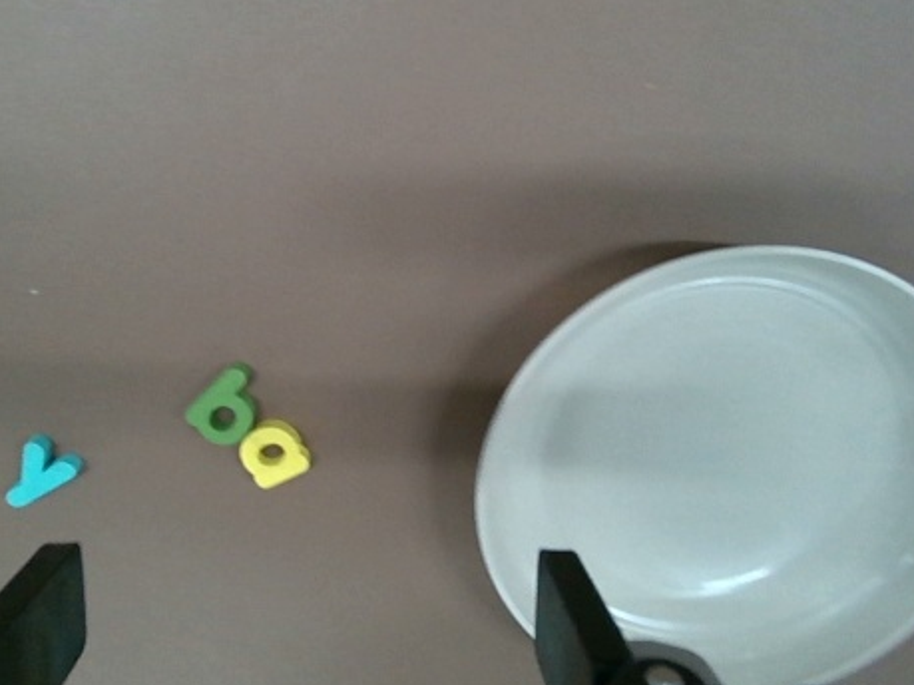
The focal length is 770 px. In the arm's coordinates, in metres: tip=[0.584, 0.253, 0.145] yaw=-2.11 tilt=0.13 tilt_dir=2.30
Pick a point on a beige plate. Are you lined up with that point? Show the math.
Beige plate: at (741, 464)
Where the gripper would land: (351, 343)
Offset right in the image ~ 0.159 m
Offset up in the image ~ -0.050 m
Image right, in the arm's axes = (cos(yaw), sin(yaw)) = (cos(-2.11), sin(-2.11)) = (-0.513, -0.858)
Image up, in the arm's axes = (-sin(yaw), cos(yaw)) = (0.858, -0.513)
Move = offset right * image right + offset up * image up = 0.159 * (-0.513, -0.858) + (-0.050) * (0.858, -0.513) = (-0.124, -0.111) m
Goal = tip + move = (0.584, 0.253) + (-0.124, -0.111) = (0.460, 0.142) m
Length of the move = sqrt((-0.124)**2 + (-0.111)**2) = 0.166 m
Lined up (within 0.02 m)? 0.166 >= 0.02, so no
